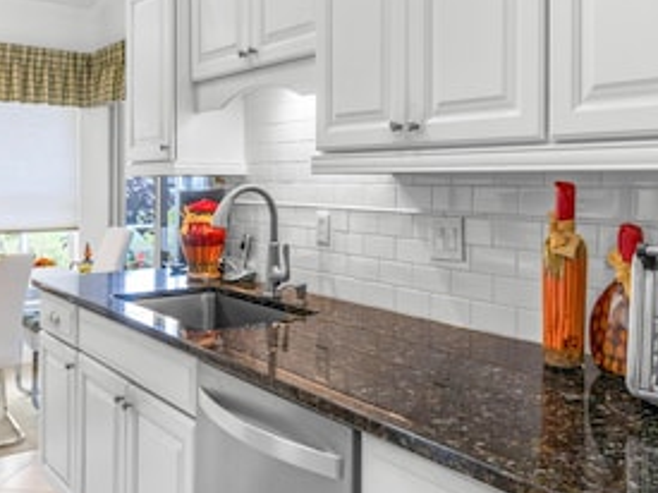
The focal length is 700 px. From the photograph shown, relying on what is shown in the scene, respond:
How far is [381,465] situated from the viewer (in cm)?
120

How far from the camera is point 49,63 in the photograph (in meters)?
4.98

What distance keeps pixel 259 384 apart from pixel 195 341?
316mm

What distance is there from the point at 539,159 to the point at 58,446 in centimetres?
211

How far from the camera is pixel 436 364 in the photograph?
5.03 ft

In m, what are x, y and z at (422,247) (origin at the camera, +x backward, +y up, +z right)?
(-2.01, 0.00, 0.27)

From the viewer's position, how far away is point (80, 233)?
5263 mm

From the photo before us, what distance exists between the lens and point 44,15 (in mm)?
5006

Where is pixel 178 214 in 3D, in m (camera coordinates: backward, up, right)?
(-3.72, 0.18, -0.78)

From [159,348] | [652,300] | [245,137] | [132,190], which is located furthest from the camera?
[132,190]

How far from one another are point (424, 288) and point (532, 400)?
2.50 feet

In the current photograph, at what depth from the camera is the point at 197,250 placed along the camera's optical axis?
8.88 ft

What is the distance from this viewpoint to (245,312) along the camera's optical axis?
241cm

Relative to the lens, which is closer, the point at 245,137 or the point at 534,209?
the point at 534,209

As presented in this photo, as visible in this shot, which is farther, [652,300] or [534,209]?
[534,209]

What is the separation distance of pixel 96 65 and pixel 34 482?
2.98 meters

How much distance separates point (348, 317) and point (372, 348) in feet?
1.26

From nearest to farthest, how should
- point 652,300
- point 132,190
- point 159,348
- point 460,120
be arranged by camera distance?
point 652,300 → point 460,120 → point 159,348 → point 132,190

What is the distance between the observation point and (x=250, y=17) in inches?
88.1

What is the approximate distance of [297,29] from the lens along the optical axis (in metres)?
2.03

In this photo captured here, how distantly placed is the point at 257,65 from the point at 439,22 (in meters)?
0.89

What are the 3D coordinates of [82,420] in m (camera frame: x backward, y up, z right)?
(-2.43, -0.57, -0.81)

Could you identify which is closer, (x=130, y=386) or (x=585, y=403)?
(x=585, y=403)
